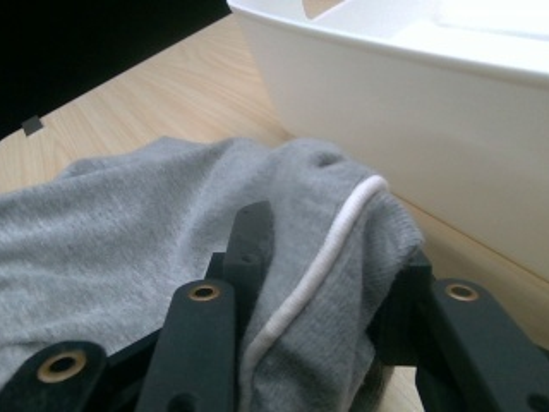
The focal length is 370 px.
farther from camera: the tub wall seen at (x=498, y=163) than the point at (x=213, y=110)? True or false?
False
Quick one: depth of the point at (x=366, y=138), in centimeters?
17.7 centimeters
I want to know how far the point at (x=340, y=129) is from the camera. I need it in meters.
0.192 meters
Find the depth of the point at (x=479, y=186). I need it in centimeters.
13.5 centimeters
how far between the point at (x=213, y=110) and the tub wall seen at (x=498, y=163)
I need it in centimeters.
25.0 centimeters
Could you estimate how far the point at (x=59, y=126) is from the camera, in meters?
0.409 meters
